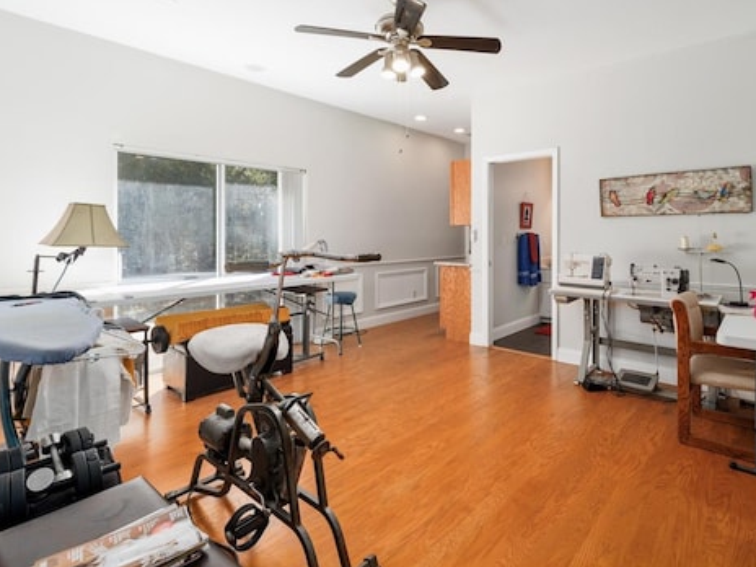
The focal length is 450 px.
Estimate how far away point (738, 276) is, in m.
3.324
